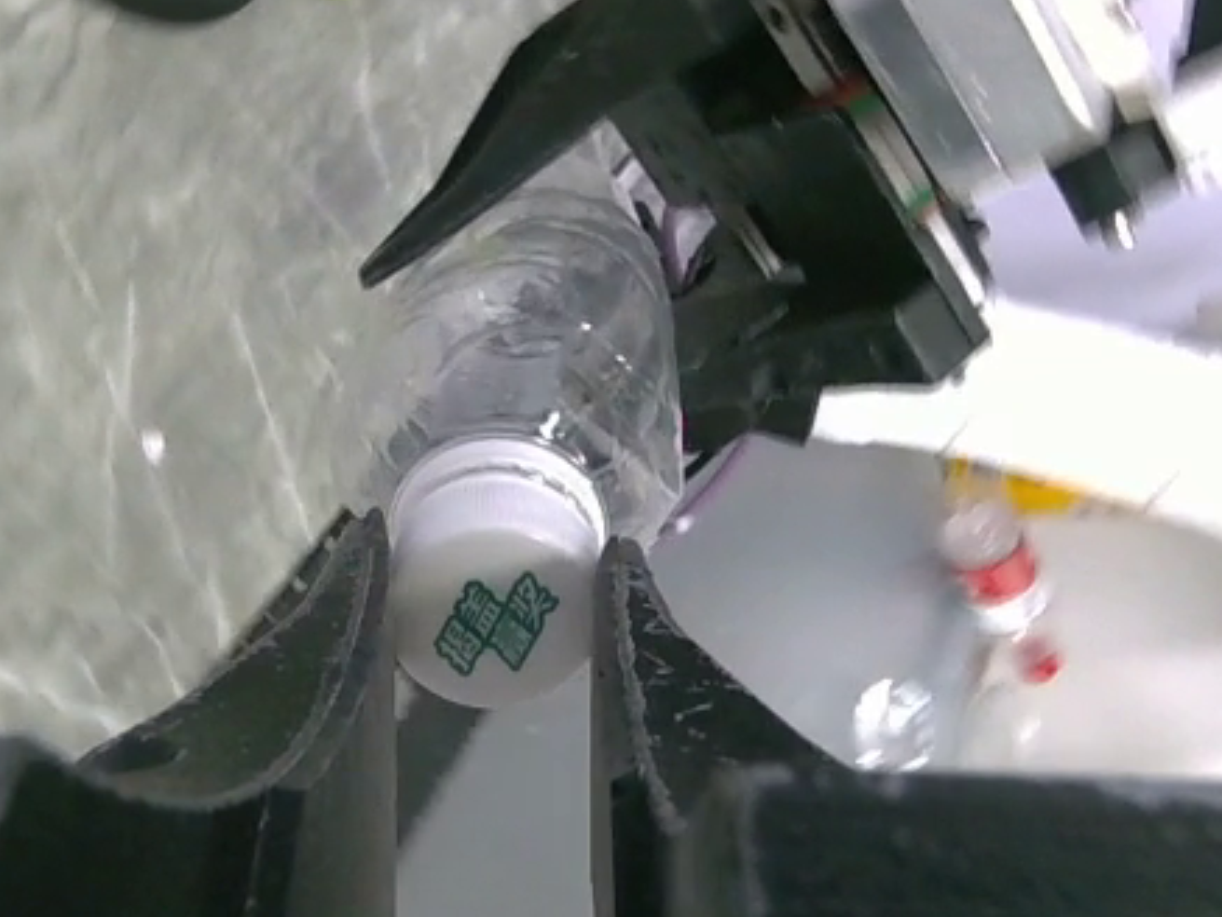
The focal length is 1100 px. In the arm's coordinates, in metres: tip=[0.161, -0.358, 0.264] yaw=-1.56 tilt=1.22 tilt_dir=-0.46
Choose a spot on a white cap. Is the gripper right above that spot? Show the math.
White cap: pixel (487, 591)
Going straight down, the gripper lands at: (517, 550)
Error right in the picture ≈ -0.027 m
Error up in the picture ≈ -0.005 m
Picture right, in the arm's axes = (cos(yaw), sin(yaw)) = (cos(-1.56), sin(-1.56)) = (0.011, -1.000)
Picture up, in the arm's axes = (-sin(yaw), cos(yaw)) = (1.000, 0.011)
Move = error right * picture right + error up * picture up = -0.027 * (0.011, -1.000) + (-0.005) * (1.000, 0.011) = (-0.005, 0.027) m
Goal = tip + move = (0.161, -0.358) + (-0.005, 0.027) = (0.156, -0.331) m
Distance to move = sqrt((-0.005)^2 + 0.027^2) = 0.027 m
Lined up (within 0.02 m)? 0.027 >= 0.02, so no
